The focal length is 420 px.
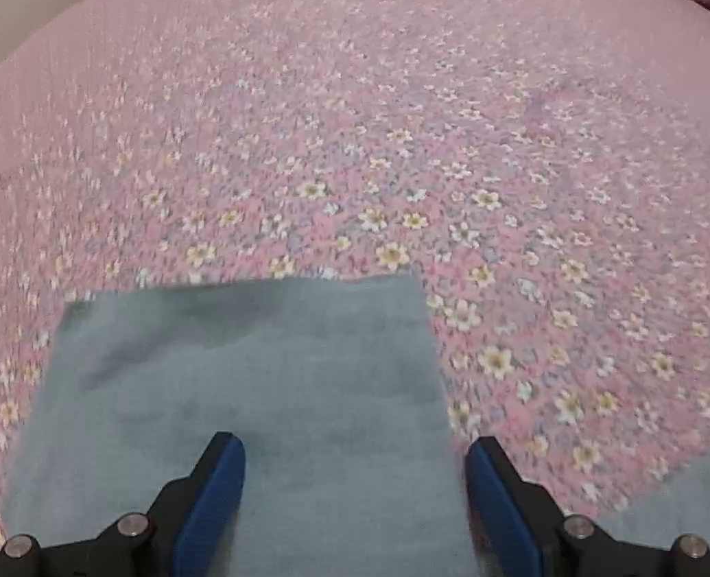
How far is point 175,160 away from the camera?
183 millimetres

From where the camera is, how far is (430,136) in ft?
0.61

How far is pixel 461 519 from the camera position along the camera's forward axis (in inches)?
3.92

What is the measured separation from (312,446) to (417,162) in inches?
4.86

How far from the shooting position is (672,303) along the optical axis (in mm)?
137

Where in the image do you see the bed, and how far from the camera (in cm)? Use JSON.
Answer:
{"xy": [371, 106], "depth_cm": 19.8}

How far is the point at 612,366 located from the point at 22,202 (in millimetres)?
292

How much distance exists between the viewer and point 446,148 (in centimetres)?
18.0

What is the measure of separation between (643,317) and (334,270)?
12.0 centimetres

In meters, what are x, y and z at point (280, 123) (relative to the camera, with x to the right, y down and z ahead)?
(-0.036, -0.081, 0.193)

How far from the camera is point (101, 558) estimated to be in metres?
0.06

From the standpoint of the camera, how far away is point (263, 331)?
0.13m

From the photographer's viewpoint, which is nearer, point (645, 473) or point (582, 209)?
point (645, 473)

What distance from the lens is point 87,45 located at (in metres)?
0.30

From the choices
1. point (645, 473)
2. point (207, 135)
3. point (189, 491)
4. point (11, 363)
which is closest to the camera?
point (189, 491)

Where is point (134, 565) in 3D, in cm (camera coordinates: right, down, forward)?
(-4.0, 4.8, 5.6)

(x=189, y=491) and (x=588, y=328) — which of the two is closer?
(x=189, y=491)

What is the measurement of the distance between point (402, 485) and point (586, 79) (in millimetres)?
270
